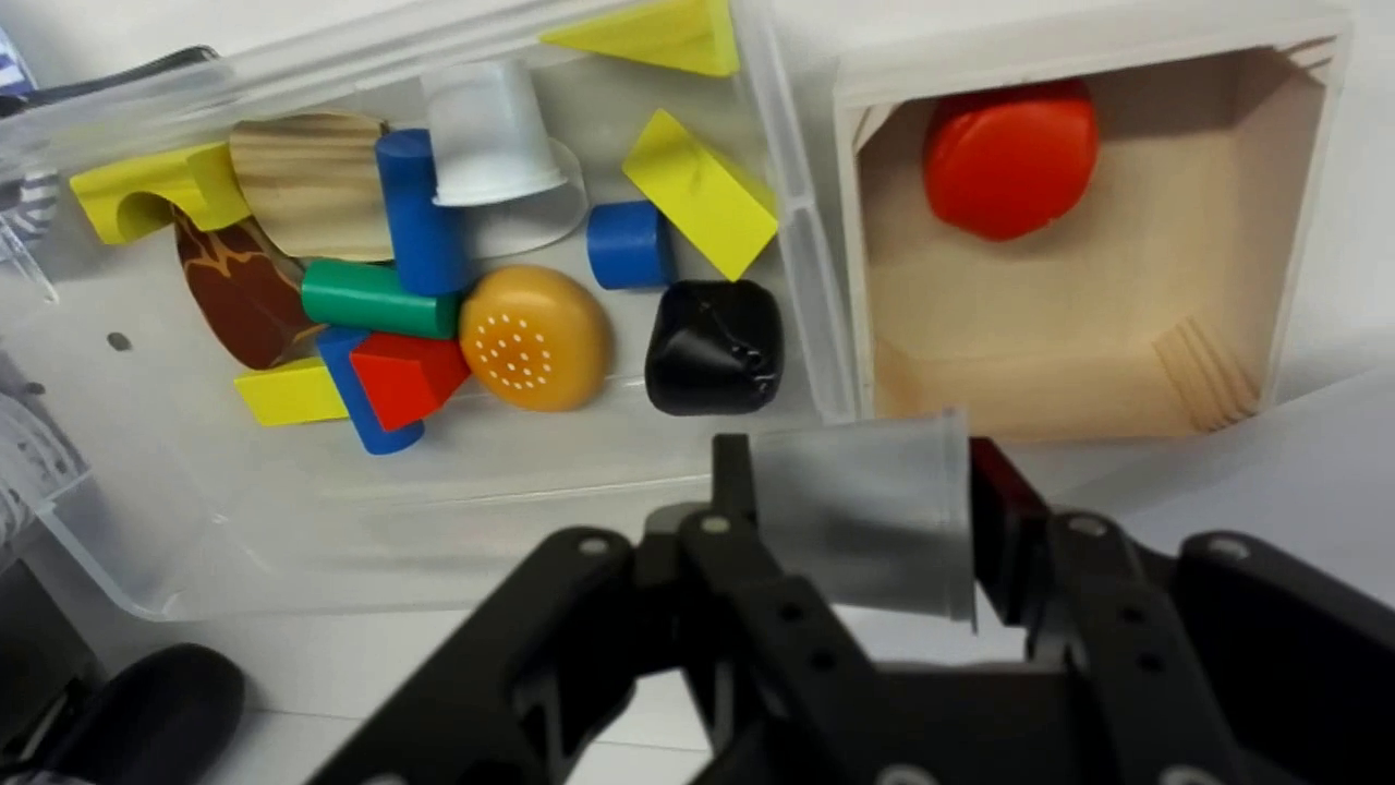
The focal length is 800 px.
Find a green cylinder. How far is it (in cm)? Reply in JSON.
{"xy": [351, 292], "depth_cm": 34.2}
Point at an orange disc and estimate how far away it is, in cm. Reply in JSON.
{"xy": [535, 328], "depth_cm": 34.1}
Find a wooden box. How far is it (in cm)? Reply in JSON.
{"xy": [1092, 328], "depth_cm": 31.8}
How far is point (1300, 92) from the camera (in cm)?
22.8
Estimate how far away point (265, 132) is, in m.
0.322
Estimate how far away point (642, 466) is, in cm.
40.1
